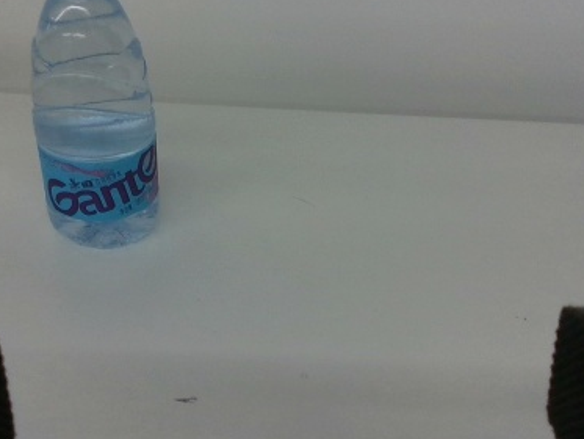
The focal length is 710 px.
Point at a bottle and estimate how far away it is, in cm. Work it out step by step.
Position in the image: (93, 110)
Edges: (32, 96), (149, 89)
Size in the image = √((149 − 32)² + (96 − 89)²) = 117 px
True size ≈ 6.2 cm
Distance = focal length × true size ÷ size in the image = 710 × 6.2 ÷ 117 = 37.6 cm
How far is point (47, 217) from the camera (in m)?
0.437
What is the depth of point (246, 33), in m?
0.615
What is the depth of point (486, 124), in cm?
59.2
